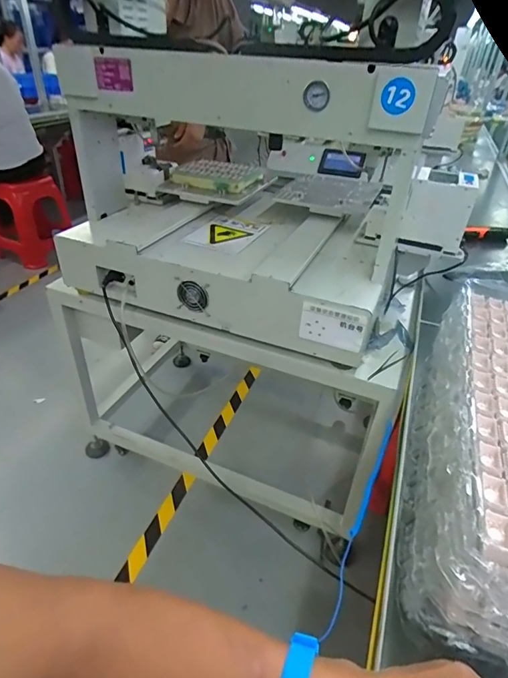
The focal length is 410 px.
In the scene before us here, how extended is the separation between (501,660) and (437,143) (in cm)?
217.3

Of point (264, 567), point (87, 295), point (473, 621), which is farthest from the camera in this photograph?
point (264, 567)

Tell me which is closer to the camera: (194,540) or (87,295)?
(87,295)

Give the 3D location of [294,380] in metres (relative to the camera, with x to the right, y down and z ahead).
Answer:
(0.157, 0.166, 1.627)

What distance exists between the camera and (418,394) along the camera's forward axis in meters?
0.650

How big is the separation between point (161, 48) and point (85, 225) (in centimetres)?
44.2

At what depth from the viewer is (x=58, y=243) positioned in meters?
0.964

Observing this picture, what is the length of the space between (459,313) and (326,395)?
1.002m

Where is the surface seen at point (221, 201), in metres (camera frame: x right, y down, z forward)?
(-0.086, -0.360, 1.095)

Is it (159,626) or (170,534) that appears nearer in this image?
(159,626)

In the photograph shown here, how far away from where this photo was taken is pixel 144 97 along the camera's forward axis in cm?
87.6

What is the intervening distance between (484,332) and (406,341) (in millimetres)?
360

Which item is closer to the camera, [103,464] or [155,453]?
[155,453]

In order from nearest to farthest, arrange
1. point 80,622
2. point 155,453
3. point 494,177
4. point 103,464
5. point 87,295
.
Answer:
point 80,622
point 87,295
point 155,453
point 103,464
point 494,177

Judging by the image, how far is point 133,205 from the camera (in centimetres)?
114.8

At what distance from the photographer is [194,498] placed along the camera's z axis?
50.34 inches

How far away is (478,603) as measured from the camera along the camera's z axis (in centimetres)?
32.6

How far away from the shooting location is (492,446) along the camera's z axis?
15.90 inches

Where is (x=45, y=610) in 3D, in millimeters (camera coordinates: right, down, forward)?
(-134, 174, 262)

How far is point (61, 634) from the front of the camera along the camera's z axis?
0.258m

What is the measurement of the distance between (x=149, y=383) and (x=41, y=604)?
1304 millimetres

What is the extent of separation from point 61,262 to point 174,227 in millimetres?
281

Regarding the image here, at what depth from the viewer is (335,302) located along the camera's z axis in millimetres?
756
